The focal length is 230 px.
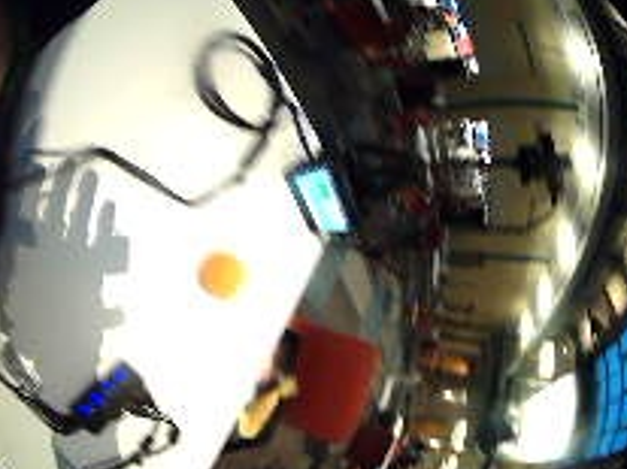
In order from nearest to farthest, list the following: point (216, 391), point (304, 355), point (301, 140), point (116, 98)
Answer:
point (116, 98), point (216, 391), point (301, 140), point (304, 355)

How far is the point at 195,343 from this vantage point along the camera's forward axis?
24.5cm

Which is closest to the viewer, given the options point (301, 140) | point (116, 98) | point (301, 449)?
point (116, 98)

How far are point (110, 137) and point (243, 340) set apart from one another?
12.34 inches

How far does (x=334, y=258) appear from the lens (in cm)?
203.0

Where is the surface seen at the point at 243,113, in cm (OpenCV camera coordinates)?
(-9.9, -18.4, 31.5)

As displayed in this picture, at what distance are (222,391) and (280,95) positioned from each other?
1.612 ft

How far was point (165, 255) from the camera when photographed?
8.87 inches

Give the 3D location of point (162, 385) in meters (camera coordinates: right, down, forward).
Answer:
(-0.181, 0.178, 0.199)

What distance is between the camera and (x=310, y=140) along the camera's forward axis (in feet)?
1.464

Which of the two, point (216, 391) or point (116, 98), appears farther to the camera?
point (216, 391)

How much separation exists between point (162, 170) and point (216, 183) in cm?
7.6

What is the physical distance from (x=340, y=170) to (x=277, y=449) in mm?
2218

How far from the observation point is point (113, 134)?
17.2 cm

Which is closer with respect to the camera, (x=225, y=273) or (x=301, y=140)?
(x=225, y=273)

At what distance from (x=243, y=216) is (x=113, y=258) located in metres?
0.181

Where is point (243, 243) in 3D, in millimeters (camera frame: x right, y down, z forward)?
(-100, 11, 319)

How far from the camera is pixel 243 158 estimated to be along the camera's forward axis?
1.053 feet

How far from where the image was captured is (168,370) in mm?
209

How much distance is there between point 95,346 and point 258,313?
0.760 ft

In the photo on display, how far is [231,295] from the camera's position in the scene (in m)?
0.265

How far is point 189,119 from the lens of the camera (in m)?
0.246

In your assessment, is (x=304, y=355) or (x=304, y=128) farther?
(x=304, y=355)
